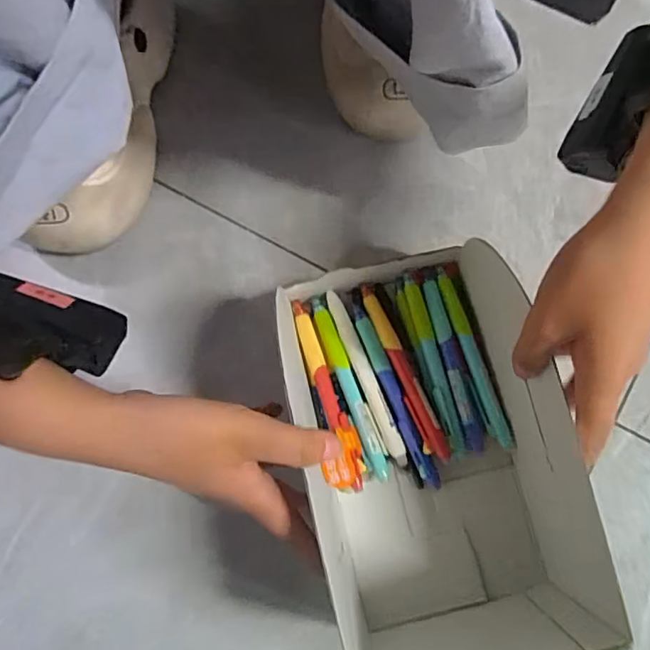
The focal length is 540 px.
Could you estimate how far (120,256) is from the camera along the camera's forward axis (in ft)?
1.52

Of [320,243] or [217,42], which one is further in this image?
[217,42]

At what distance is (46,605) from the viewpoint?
1.291ft

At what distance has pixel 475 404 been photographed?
1.220 feet

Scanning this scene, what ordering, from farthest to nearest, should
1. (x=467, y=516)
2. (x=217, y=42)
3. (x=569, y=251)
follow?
1. (x=217, y=42)
2. (x=467, y=516)
3. (x=569, y=251)

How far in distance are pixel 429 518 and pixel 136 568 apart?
21.1 cm

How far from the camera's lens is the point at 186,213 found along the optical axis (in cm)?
46.4

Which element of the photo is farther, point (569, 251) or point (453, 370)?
point (453, 370)

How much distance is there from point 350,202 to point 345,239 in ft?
0.10

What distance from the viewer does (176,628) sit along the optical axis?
38.0cm

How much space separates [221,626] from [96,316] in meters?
0.23

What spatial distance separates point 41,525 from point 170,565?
0.335ft

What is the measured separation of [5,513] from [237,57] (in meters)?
0.40

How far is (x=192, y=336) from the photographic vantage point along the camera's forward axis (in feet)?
1.44

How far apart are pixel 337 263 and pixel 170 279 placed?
0.14 meters

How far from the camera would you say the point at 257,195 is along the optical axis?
456mm

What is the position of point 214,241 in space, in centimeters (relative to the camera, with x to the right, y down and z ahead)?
(-8.6, -6.6, 45.5)

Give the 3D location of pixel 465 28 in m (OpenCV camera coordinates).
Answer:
(0.057, -0.117, 0.217)

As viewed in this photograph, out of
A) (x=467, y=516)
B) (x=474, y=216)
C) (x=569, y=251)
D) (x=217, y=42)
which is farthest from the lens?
(x=217, y=42)

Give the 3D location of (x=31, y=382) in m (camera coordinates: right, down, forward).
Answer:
(-0.122, 0.025, 0.241)

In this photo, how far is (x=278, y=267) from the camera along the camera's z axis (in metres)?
0.44

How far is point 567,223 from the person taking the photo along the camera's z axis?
0.42 meters

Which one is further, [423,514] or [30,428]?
[423,514]
